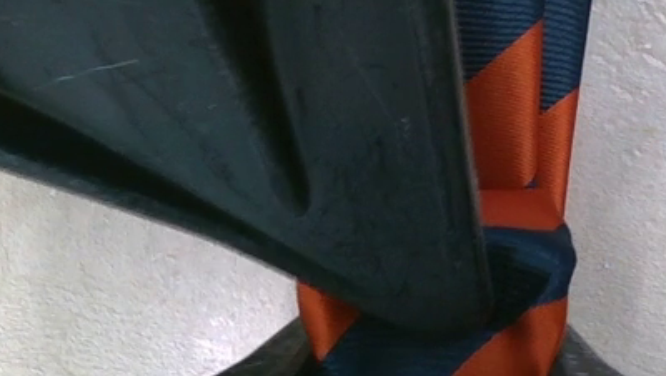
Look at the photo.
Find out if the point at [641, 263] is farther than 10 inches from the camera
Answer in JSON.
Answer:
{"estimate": false}
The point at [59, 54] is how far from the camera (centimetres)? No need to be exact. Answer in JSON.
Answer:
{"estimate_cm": 8}
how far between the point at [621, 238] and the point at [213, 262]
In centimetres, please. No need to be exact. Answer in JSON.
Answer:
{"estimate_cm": 9}
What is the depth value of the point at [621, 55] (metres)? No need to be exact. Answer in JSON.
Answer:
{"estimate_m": 0.14}
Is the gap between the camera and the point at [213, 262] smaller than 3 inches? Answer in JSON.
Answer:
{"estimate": false}
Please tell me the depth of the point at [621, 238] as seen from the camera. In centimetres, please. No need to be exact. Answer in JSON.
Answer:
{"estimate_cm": 14}
